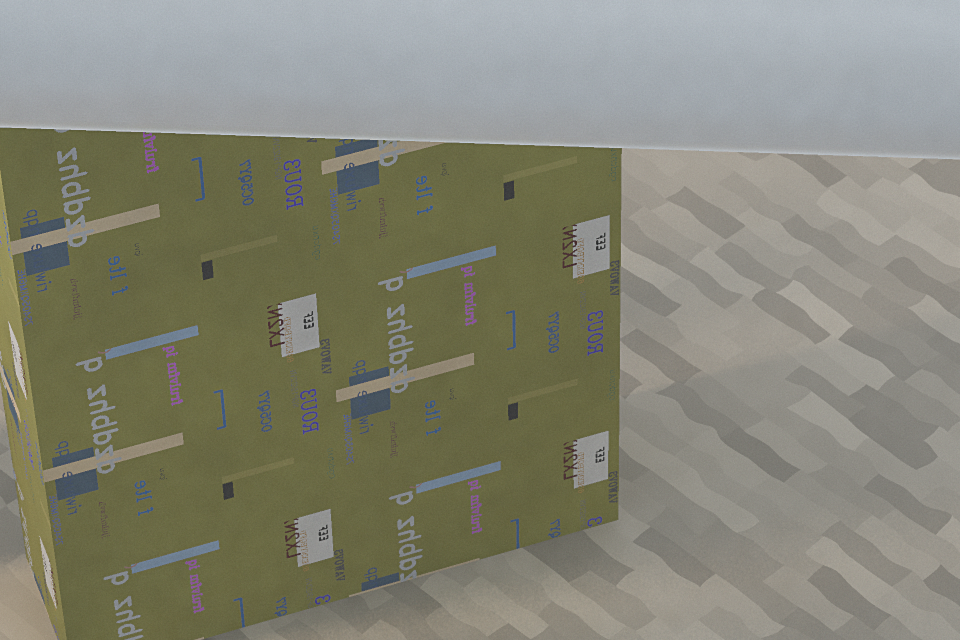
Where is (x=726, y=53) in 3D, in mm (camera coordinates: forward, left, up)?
(1043, -66, 72)

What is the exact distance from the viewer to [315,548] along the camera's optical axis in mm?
1350

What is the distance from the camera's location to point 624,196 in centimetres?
152.2

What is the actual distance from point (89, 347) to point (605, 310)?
184mm

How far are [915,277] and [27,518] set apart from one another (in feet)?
1.18

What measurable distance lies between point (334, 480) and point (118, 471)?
81mm

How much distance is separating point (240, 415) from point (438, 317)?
7.4 cm

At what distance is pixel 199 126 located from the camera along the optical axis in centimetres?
104.9

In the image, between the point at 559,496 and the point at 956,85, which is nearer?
the point at 956,85

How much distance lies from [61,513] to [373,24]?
0.32 m

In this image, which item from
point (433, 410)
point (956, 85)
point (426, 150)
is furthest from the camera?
point (433, 410)

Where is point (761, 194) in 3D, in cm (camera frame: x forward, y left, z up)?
(152.1, -11.0, 4.9)

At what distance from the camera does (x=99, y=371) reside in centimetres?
125.5

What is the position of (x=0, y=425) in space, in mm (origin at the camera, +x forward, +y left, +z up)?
(1438, 178, -39)

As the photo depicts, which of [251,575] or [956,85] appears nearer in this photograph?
[956,85]

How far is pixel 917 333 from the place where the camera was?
4.803 ft

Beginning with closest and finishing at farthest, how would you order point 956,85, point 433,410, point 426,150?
point 956,85 < point 426,150 < point 433,410

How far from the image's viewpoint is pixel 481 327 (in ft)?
4.28

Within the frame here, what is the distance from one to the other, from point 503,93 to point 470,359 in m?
0.28

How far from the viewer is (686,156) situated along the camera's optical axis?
1538 millimetres

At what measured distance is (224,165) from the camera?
1215mm

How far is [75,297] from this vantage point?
1230 millimetres
